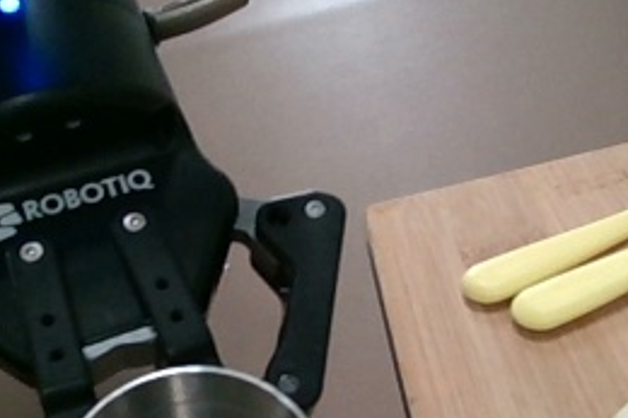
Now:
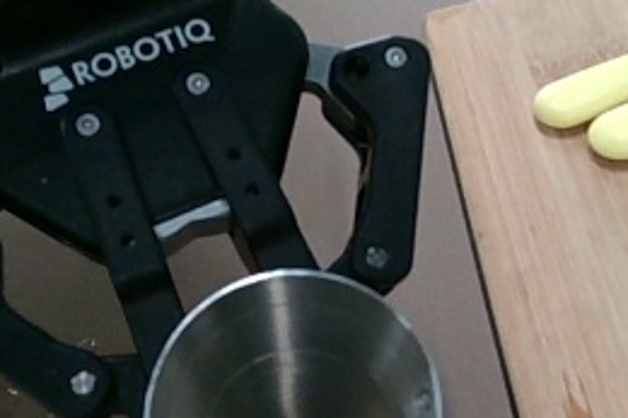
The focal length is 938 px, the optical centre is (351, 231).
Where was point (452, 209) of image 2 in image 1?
[388, 378]
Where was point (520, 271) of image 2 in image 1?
out of view
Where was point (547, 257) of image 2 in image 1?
out of view
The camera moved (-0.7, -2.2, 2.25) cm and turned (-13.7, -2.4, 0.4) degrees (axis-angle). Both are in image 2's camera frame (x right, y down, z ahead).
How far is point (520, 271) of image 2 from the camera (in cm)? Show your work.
In image 1: out of view, so can't triangulate
Estimated depth ≈ 29.7 cm
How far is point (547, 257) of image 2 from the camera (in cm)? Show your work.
In image 1: out of view, so can't triangulate
Estimated depth ≈ 29.8 cm
